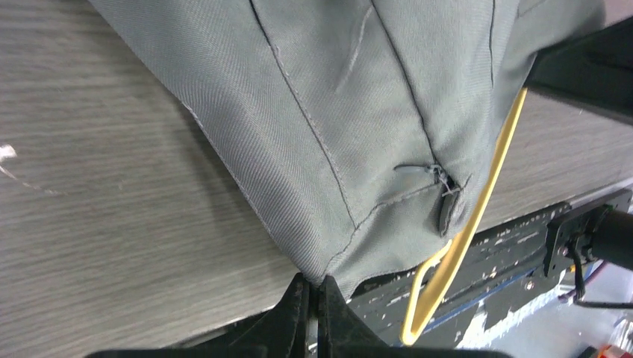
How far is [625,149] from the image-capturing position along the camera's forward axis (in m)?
0.355

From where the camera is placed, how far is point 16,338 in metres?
0.135

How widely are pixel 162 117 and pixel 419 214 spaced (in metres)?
0.152

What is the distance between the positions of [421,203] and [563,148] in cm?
18.7

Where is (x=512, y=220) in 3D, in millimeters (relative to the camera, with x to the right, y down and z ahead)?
(175, 35, 285)

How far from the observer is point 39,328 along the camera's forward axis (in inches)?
5.41

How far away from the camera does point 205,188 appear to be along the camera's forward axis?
0.498 ft

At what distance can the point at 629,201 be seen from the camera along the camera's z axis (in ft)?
1.219

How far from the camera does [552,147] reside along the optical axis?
0.275 metres

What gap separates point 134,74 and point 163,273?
94 millimetres

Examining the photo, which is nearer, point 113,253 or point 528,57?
point 113,253

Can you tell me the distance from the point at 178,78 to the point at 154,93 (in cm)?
1.1

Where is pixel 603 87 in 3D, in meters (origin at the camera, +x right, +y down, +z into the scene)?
(0.154, -0.050, 0.171)

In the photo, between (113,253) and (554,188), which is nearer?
(113,253)

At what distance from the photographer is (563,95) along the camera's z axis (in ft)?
0.607

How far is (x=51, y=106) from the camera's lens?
0.362 ft

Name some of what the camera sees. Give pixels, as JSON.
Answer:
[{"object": "hanger", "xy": [478, 216]}]

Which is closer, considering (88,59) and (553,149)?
(88,59)
